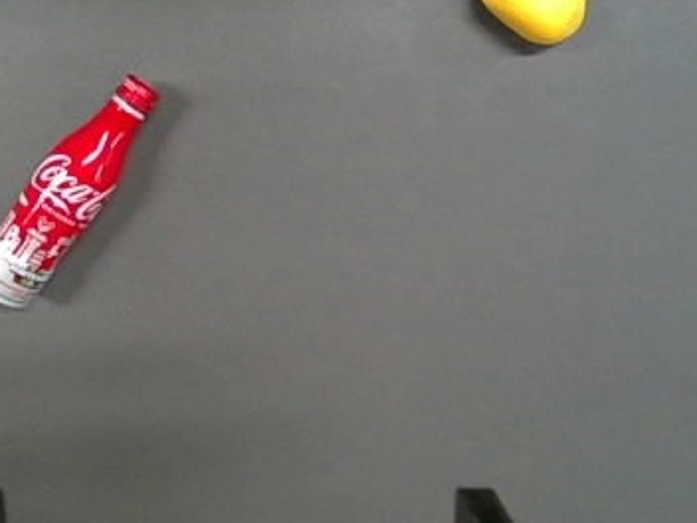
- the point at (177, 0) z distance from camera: 0.551 metres
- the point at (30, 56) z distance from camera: 0.549 metres
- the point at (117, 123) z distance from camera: 0.532 metres
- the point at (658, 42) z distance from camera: 0.585 metres
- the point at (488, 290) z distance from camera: 0.609 metres
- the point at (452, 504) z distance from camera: 0.639 metres
